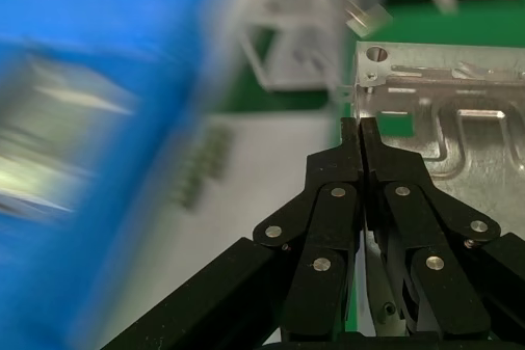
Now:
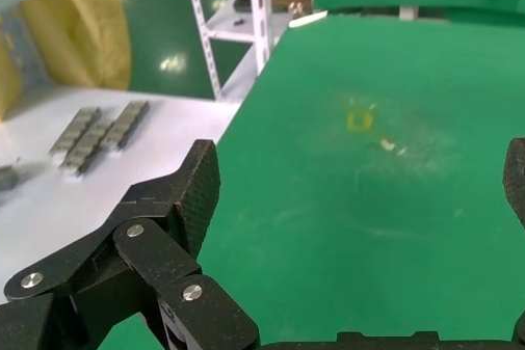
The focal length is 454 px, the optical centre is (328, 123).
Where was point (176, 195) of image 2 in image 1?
on the gripper
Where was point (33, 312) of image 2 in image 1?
on the gripper
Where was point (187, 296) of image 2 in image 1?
on the gripper
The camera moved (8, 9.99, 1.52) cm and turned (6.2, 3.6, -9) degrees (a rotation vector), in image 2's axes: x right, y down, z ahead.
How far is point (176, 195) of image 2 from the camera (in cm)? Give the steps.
In image 1: it moves with the camera, so can't triangulate
Depth ≈ 12.2 cm
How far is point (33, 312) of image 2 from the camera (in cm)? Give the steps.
In image 1: it moves with the camera, so can't triangulate
Depth ≈ 8.4 cm
